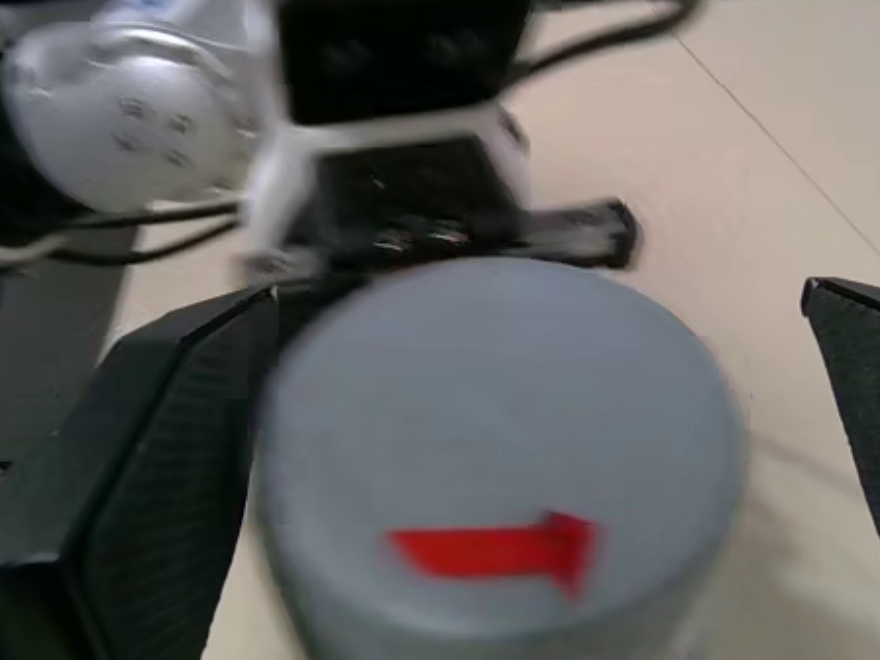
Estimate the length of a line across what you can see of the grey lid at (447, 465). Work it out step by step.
Physical size ≈ 4.2 cm
Edges: (262, 433), (732, 516)
Size in pixels = sqrt((732 - 262)^2 + (516 - 433)^2) = 477 px
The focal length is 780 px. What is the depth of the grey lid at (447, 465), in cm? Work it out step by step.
Depth = focal length * physical size / size in pixels = 780 * 4.2 / 477 = 6.9 cm
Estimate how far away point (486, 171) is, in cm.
13.9
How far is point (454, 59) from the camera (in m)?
0.13
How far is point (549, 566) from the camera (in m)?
0.06
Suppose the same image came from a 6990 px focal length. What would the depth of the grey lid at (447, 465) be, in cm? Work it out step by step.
Depth = focal length * physical size / size in pixels = 6990 * 4.2 / 477 = 61.5 cm
